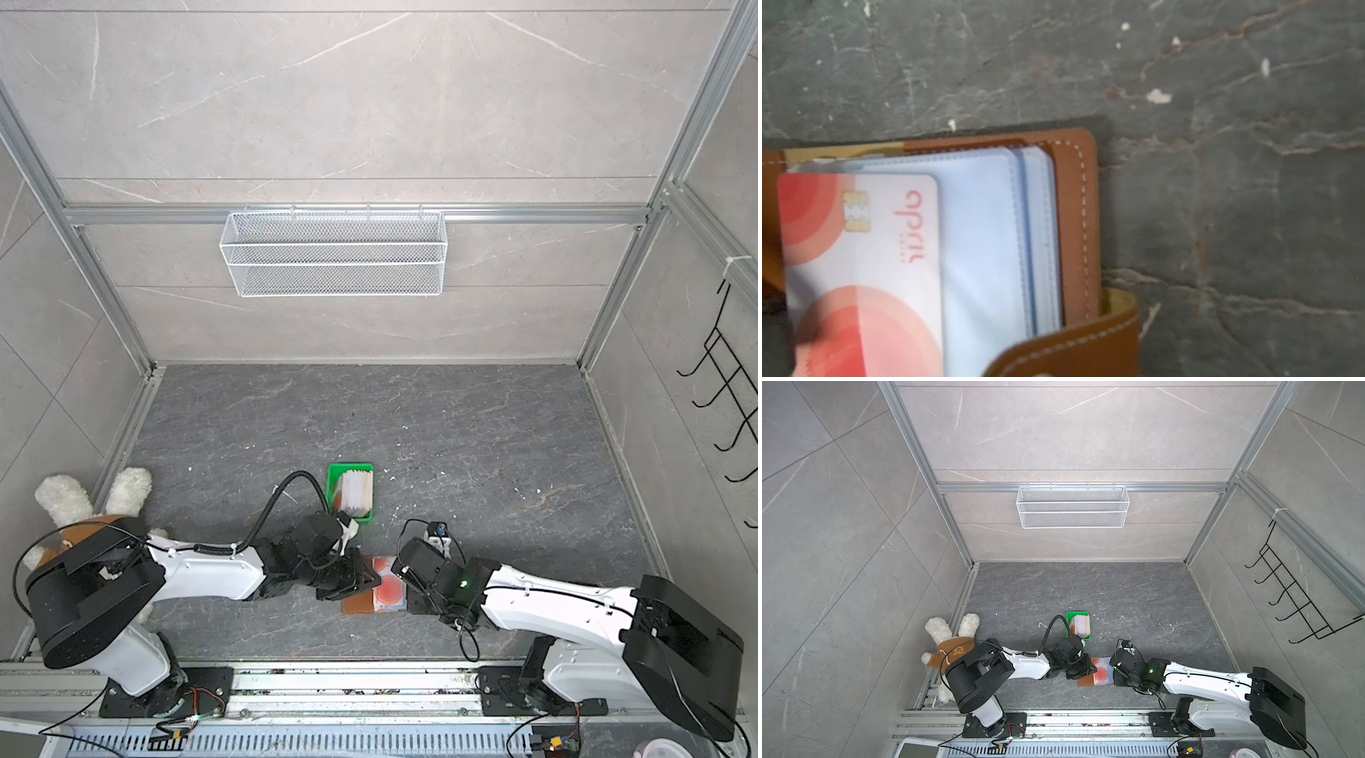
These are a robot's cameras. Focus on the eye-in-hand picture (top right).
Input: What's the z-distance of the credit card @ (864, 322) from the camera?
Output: Approximately 101 mm
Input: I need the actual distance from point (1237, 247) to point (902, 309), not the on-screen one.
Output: Approximately 96 mm
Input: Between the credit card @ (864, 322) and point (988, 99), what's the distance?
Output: Approximately 73 mm
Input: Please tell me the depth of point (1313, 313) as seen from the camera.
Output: Approximately 85 mm
